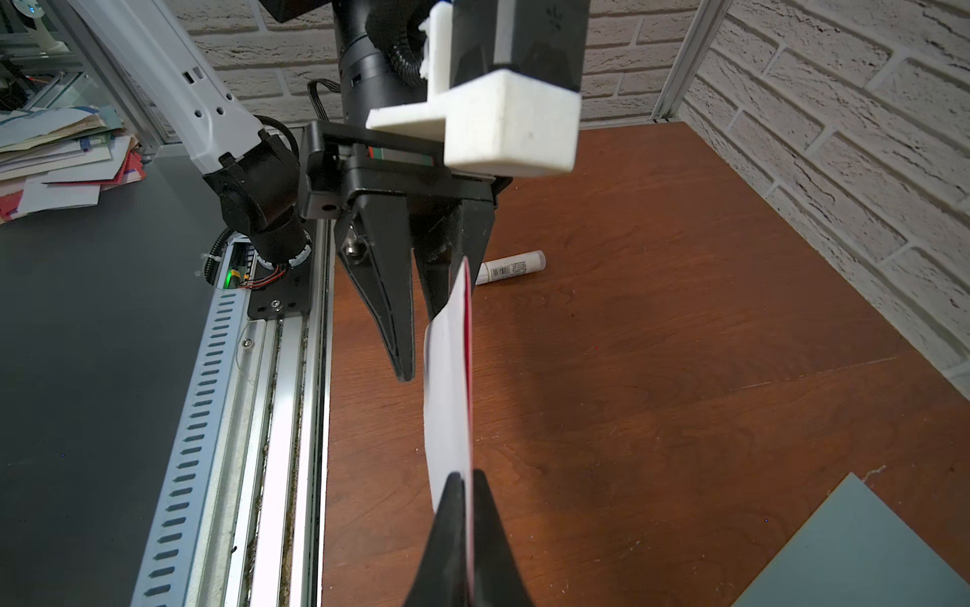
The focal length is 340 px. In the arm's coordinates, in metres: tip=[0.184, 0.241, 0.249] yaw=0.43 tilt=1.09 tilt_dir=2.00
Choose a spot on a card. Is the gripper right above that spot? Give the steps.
Card: at (468, 481)
Spot straight below the gripper: (457, 534)
Error right in the image ≈ 0.001 m
Error up in the image ≈ 0.000 m
Image right, in the arm's axes = (cos(yaw), sin(yaw)) = (cos(0.43), sin(0.43)) = (0.909, 0.417)
Image up, in the arm's axes = (-sin(yaw), cos(yaw)) = (-0.417, 0.909)
Move = error right × image right + error up × image up = 0.001 × (0.909, 0.417) + 0.000 × (-0.417, 0.909) = (0.001, 0.000) m
Target = tip + move = (0.184, 0.241) + (0.001, 0.000) = (0.185, 0.241) m
Distance to move = √(0.001² + 0.000²) = 0.001 m
Lined up (within 0.02 m)? 0.001 < 0.02, so yes
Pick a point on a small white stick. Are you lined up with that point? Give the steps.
Small white stick: at (512, 266)
Spot straight below the gripper: (457, 534)
Error right in the image ≈ 0.068 m
Error up in the image ≈ 0.273 m
Image right, in the arm's axes = (cos(yaw), sin(yaw)) = (cos(0.43), sin(0.43)) = (0.909, 0.417)
Image up, in the arm's axes = (-sin(yaw), cos(yaw)) = (-0.417, 0.909)
Move = error right × image right + error up × image up = 0.068 × (0.909, 0.417) + 0.273 × (-0.417, 0.909) = (-0.052, 0.277) m
Target = tip + move = (0.184, 0.241) + (-0.052, 0.277) = (0.132, 0.518) m
Distance to move = √((-0.052)² + 0.277²) = 0.282 m
Lined up (within 0.02 m)? 0.282 ≥ 0.02, so no
